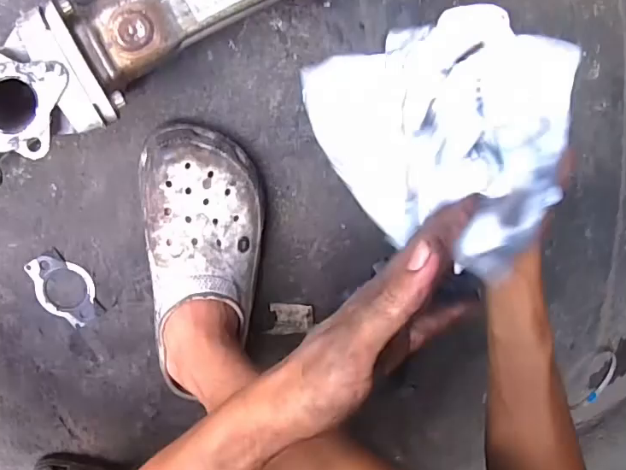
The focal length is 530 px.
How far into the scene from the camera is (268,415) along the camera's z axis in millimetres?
255

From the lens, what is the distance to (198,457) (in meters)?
0.258

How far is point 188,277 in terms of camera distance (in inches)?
17.71

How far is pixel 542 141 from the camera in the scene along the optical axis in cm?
25.8

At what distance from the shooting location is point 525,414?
1.092 ft

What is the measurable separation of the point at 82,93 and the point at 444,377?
2.033 feet

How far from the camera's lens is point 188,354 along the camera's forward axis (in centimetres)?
44.2

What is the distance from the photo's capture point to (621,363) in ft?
3.087

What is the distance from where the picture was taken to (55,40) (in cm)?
30.4

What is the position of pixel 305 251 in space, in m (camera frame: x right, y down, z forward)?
(-0.009, 0.018, 0.577)

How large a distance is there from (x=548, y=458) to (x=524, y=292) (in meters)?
0.128

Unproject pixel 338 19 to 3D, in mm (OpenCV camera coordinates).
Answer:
(29, -209, 480)

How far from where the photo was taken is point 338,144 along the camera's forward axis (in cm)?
34.8

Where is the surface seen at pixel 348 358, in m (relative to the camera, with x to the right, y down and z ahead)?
(0.016, 0.055, 0.229)
